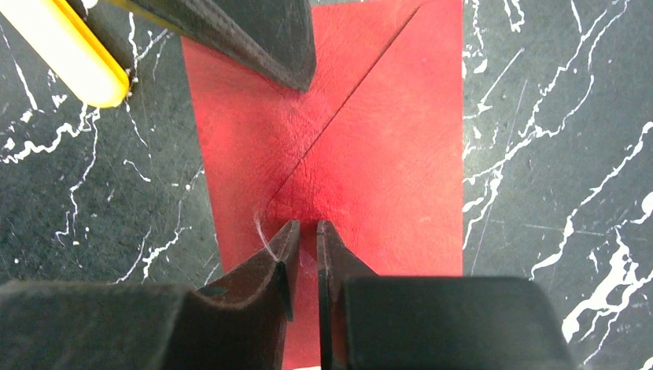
Checking: how far is the envelope seen at column 385, row 152 from my camera right now?
Answer:
Its depth is about 5.7 inches.
Which is closest to the camera between the yellow pen seen at column 61, row 46 and pixel column 330, row 279?
Answer:
Pixel column 330, row 279 is closest.
In the actual world, the yellow pen seen at column 61, row 46 is how far from the envelope seen at column 385, row 152?
Answer:
roughly 4.9 inches
Find the depth of pixel column 284, row 294.
Answer:
Somewhere near 3.9 inches.
For my depth test, please say which of pixel column 358, row 249 and pixel column 301, row 12 is the farther object.
Answer:
It would be pixel column 358, row 249.
How far is pixel column 79, row 96 from where the picture was taken?
Answer:
The depth is 4.8 inches.
